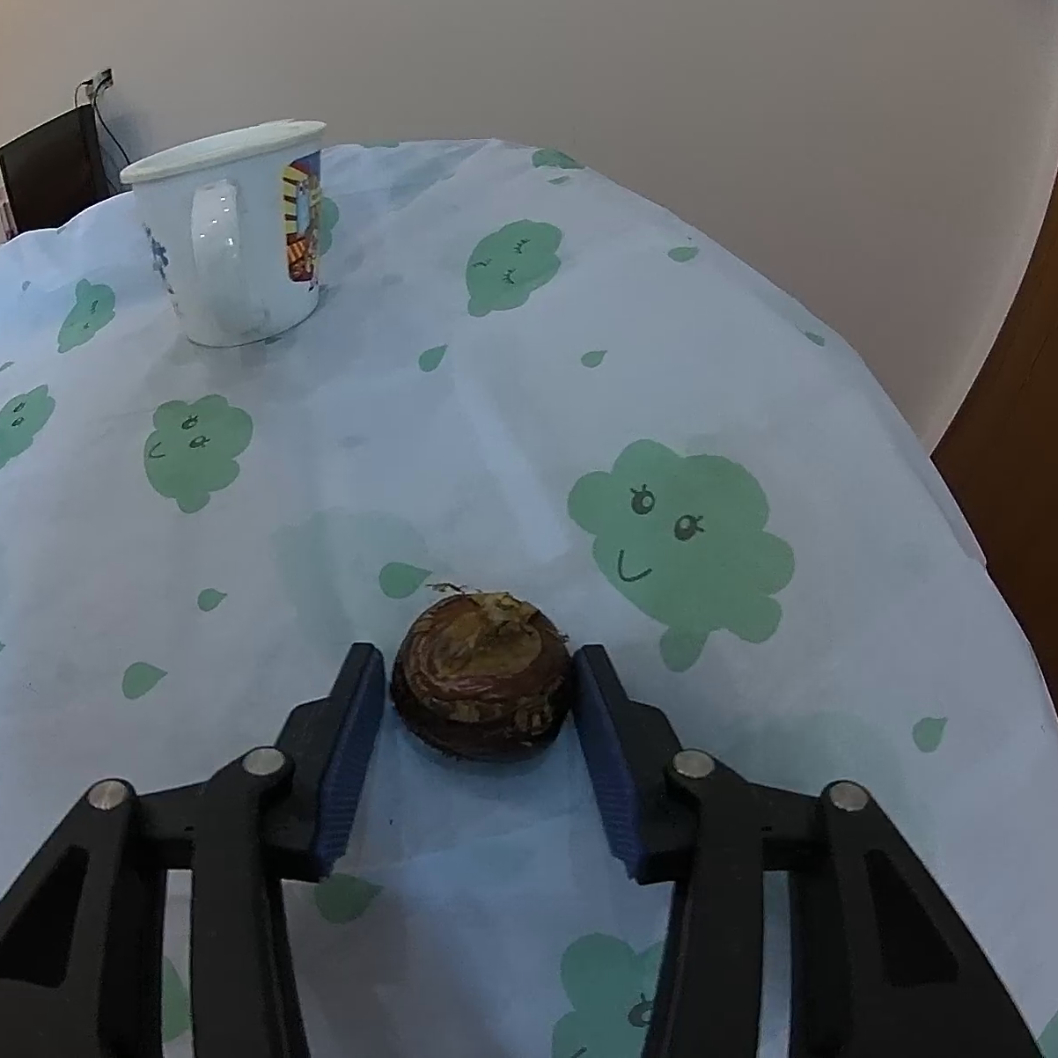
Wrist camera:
**Which way should a virtual pan shift the view, left or right, so that the white flowered mug drifts toward the centre?
Options: right | left**
left

**Which of the white flowered mug or the dark brown wrinkled fruit located at 484,682 could a straight wire from the camera reach only using the longer length?
Options: the dark brown wrinkled fruit | the white flowered mug**
the white flowered mug

**If the two objects were slid sideways until they lined up along the camera's line of sight, which would be blocked from view, the white flowered mug or the dark brown wrinkled fruit located at 484,682?
Options: the dark brown wrinkled fruit | the white flowered mug**
the white flowered mug

**Suppose the dark brown wrinkled fruit located at 484,682 leans over sideways onto the white flowered mug. Which side of the dark brown wrinkled fruit located at 484,682 should be propped, right or left, camera's view?
Options: left | right**
left

